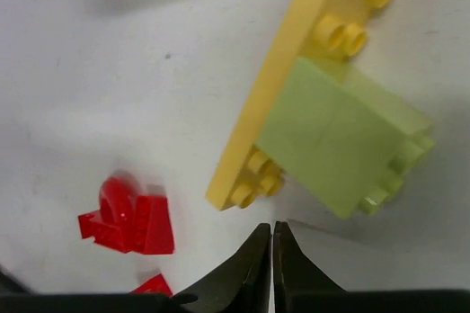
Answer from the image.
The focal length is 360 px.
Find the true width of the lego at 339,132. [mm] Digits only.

43

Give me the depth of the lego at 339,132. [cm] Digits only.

9.8

